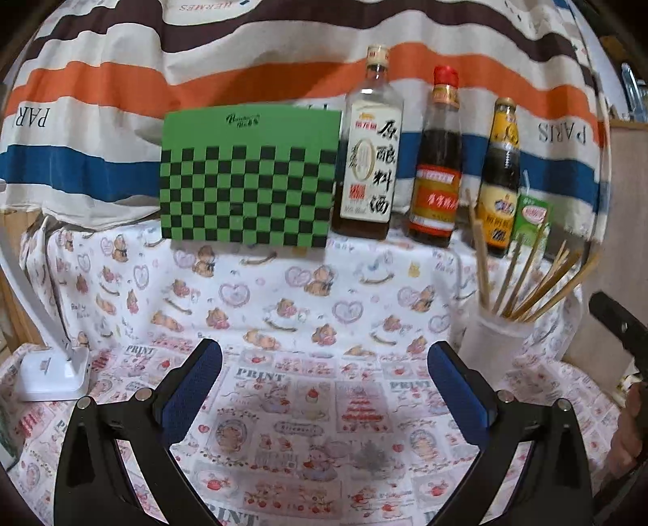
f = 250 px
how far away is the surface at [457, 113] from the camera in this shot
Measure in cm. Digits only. 24.8
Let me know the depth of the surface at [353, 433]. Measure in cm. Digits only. 19.3
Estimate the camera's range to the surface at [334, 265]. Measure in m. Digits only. 0.268
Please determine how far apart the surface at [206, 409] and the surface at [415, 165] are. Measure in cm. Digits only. 37.2
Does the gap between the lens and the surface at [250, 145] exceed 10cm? Yes.
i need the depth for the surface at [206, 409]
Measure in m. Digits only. 0.195
